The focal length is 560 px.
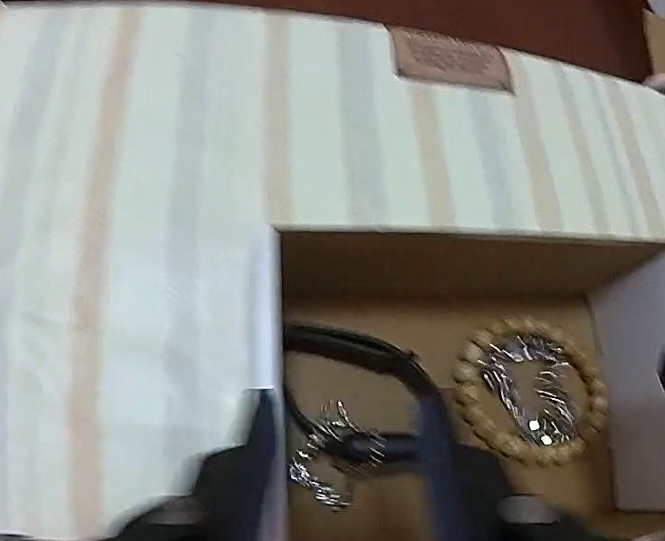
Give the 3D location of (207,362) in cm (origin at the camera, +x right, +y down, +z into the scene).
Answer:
(-5.1, 3.8, 22.4)

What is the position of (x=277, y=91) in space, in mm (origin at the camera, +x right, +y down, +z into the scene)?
(-28, -91, 275)

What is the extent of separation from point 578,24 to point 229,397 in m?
1.17

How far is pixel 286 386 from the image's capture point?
0.735ft

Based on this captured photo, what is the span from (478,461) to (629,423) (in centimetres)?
18.6

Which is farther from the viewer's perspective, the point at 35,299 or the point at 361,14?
the point at 361,14

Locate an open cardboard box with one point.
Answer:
[659,369]

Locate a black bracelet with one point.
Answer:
(340, 346)

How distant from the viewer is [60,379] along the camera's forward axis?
20.8cm

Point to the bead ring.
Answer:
(527,387)

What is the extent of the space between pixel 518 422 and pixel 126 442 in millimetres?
171

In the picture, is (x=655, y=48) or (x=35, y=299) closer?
(x=35, y=299)

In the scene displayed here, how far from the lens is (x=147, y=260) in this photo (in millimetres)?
233

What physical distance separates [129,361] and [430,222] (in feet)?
0.50

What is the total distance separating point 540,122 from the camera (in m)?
0.31

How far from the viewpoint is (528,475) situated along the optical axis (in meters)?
0.23

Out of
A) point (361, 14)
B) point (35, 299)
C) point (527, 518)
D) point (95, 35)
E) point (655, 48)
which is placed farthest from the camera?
point (361, 14)

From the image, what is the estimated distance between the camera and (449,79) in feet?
0.99

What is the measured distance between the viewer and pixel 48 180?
23.4 centimetres

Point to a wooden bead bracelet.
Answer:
(595, 414)

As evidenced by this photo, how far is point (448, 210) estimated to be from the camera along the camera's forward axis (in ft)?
0.89
